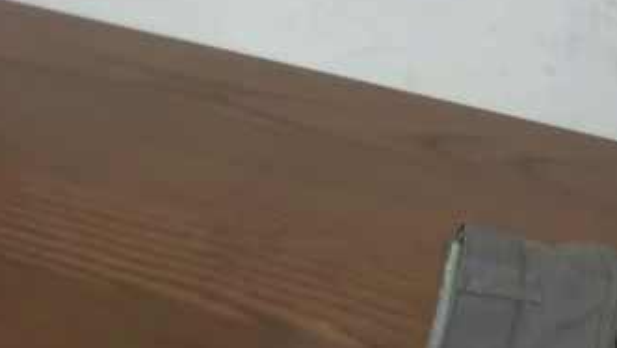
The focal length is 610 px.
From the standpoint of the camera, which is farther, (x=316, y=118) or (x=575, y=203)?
(x=316, y=118)

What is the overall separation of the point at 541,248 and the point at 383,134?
0.176 meters

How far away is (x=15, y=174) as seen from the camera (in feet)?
1.387

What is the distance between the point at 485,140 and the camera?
21.01 inches

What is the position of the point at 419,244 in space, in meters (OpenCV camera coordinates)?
(0.074, 0.047, 0.396)

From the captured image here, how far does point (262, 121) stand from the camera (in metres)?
0.519

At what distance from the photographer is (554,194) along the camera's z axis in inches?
18.38

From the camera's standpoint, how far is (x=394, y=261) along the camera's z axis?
379mm

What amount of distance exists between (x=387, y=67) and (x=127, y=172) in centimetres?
27.4

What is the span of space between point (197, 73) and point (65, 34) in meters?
0.141

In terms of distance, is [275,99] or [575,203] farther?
[275,99]

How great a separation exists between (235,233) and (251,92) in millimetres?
206

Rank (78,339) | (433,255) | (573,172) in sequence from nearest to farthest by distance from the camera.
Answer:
1. (78,339)
2. (433,255)
3. (573,172)

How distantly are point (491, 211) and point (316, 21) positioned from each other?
265 mm

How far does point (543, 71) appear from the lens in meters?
0.552

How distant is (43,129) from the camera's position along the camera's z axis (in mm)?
473

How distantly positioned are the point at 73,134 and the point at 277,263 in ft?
0.651

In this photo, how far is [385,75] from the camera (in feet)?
1.964

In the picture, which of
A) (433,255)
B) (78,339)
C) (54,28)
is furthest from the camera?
(54,28)

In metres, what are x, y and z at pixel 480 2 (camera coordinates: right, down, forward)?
(0.158, -0.157, 0.540)

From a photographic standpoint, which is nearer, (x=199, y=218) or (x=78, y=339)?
(x=78, y=339)

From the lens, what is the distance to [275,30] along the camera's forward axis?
607mm

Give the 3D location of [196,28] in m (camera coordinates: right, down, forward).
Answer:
(-0.108, -0.144, 0.630)
